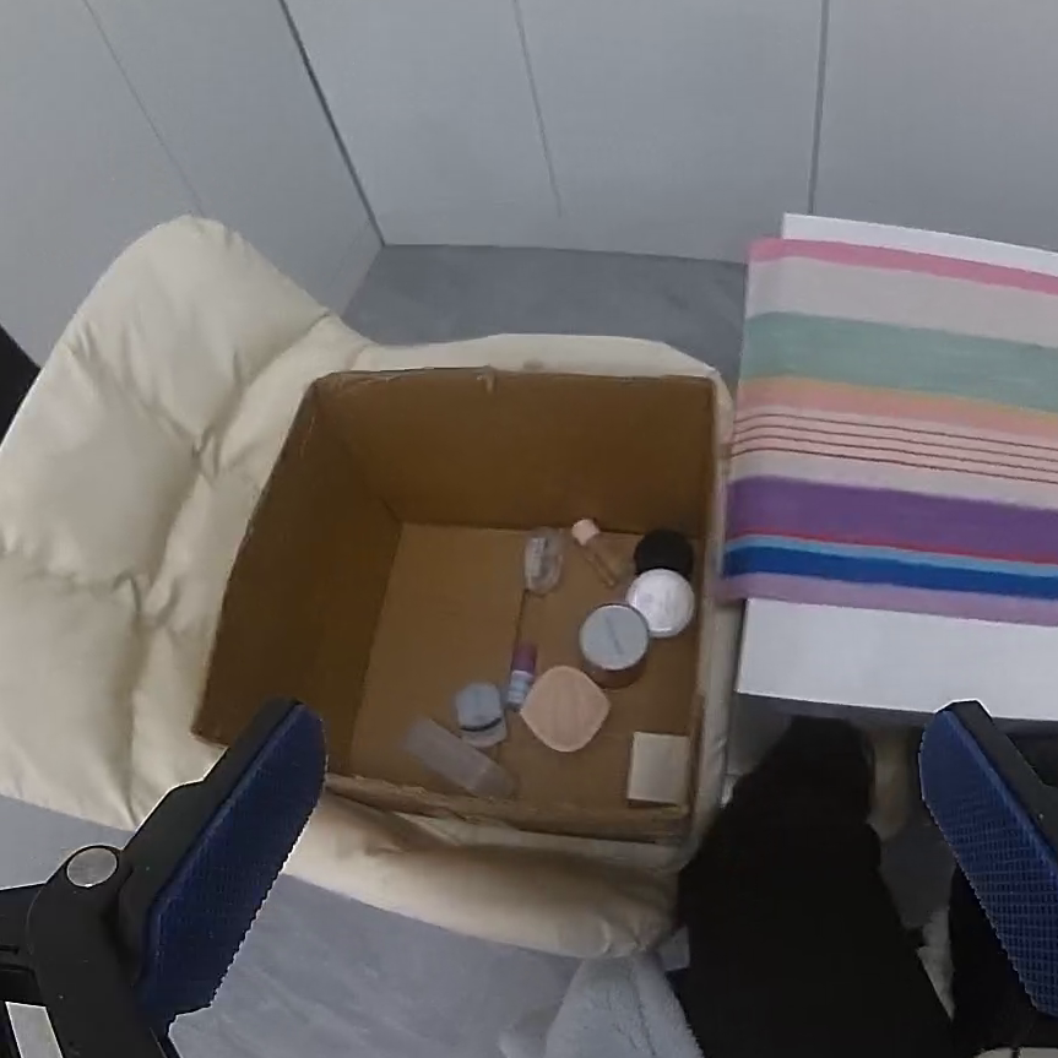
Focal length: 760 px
If you rotated this photo by 180 degrees, would the white-lidded jar at <663, 602> be the lower of the two, compared with the beige square? yes
If you were aiming the camera, would you swing it left or right to put the open cardboard box at <332, 529> dead centre? left
